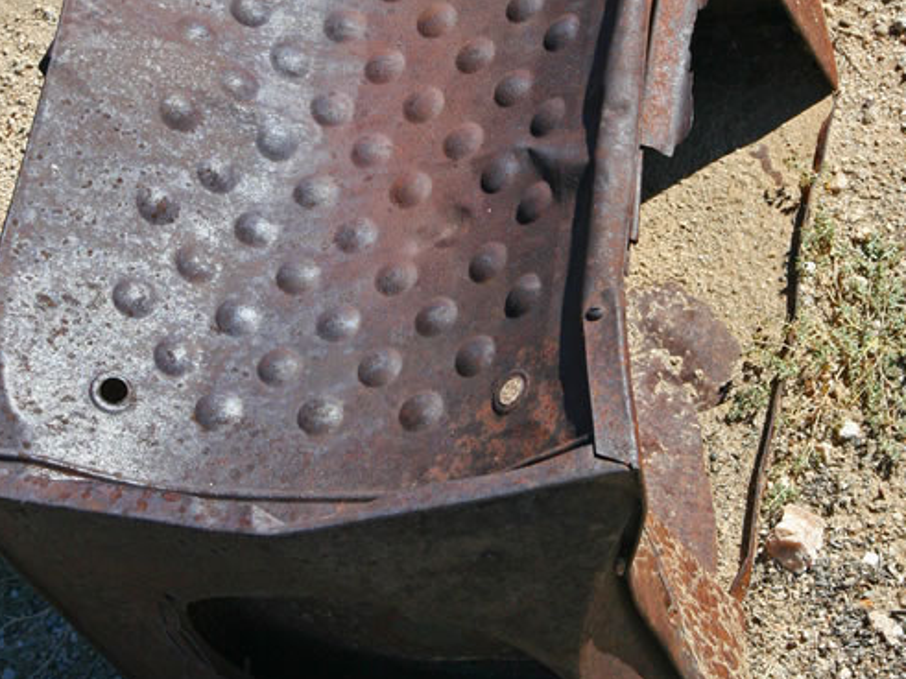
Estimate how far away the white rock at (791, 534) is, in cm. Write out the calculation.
Endpoints: (813, 512), (781, 567)
Physical size ≈ 10.9 cm
Apparent size = √((813 - 781)² + (567 - 512)²) = 64 px
Focal length ≈ 1620 px
Depth = focal length · physical size / apparent size = 1620 · 10.9 / 64 = 275.9 cm
